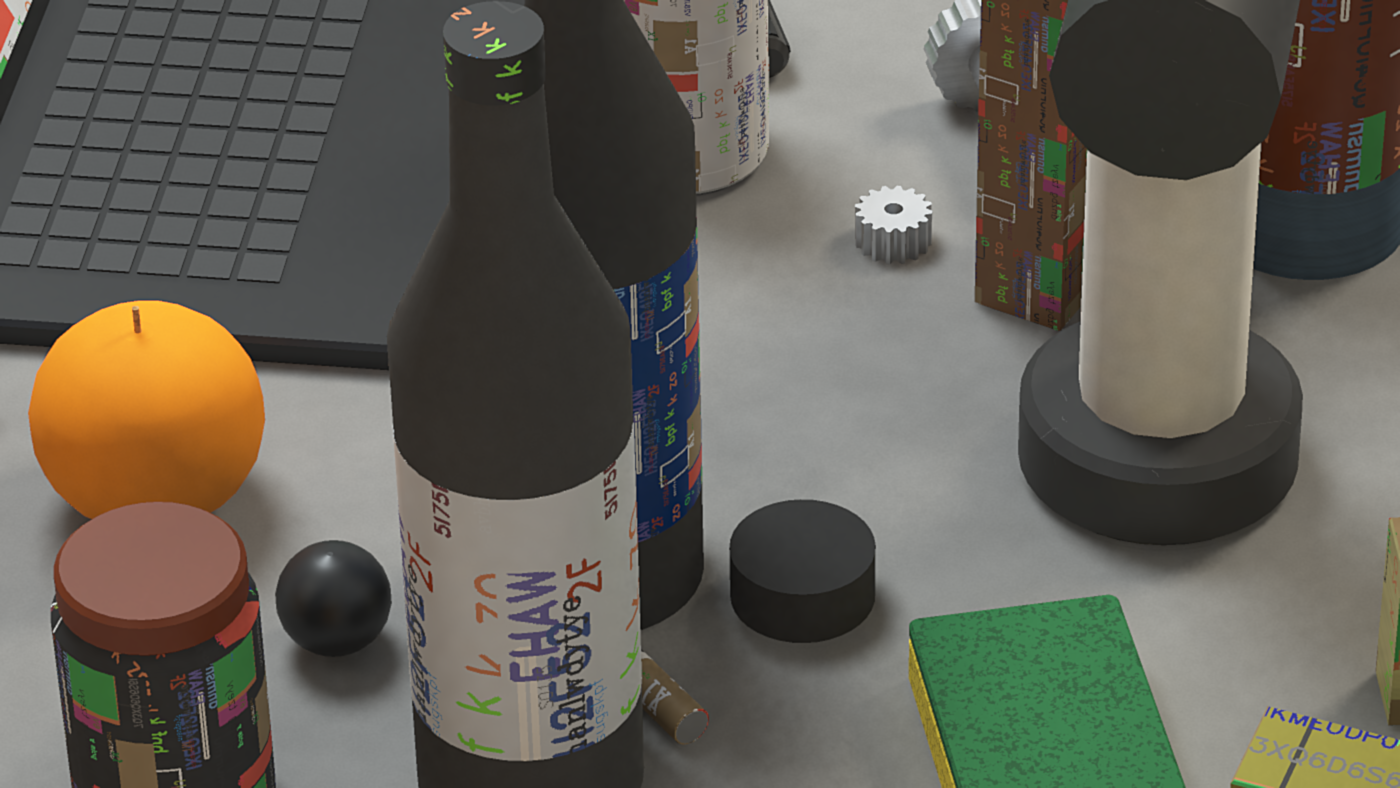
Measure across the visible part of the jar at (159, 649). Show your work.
True size ≈ 6.6 cm
Opposite edges: (55, 659), (262, 640)
Apparent size = √((262 - 55)² + (659 - 640)²) = 208 px
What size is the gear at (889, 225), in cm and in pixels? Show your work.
True size ≈ 2.9 cm
Opposite edges: (855, 225), (931, 225)
Apparent size = 931 - 855 = 76 px
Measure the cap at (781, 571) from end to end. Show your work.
True size ≈ 5.0 cm
Opposite edges: (730, 571), (875, 571)
Apparent size = 875 - 730 = 145 px
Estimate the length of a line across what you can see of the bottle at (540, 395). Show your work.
True size ≈ 7.5 cm
Opposite edges: (391, 400), (631, 392)
Apparent size = √((631 - 391)² + (400 - 392)²) = 240 px
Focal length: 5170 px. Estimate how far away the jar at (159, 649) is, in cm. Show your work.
Depth = focal length · true size / apparent size = 5170 · 6.6 / 208 = 164.0 cm
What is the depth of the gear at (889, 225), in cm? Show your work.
Depth = focal length · true size / apparent size = 5170 · 2.9 / 76 = 197.3 cm
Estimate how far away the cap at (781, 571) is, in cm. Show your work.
Depth = focal length · true size / apparent size = 5170 · 5.0 / 145 = 178.3 cm
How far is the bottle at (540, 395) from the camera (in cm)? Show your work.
Depth = focal length · true size / apparent size = 5170 · 7.5 / 240 = 161.6 cm
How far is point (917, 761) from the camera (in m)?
1.728
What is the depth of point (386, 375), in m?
1.895
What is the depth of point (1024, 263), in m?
1.897
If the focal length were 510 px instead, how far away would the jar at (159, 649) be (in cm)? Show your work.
Depth = focal length · true size / apparent size = 510 · 6.6 / 208 = 16.2 cm
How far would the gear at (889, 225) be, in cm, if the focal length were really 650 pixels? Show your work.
Depth = focal length · true size / apparent size = 650 · 2.9 / 76 = 24.8 cm
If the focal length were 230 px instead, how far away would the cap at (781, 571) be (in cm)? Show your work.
Depth = focal length · true size / apparent size = 230 · 5.0 / 145 = 7.9 cm
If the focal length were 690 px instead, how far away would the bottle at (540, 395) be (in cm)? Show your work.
Depth = focal length · true size / apparent size = 690 · 7.5 / 240 = 21.6 cm
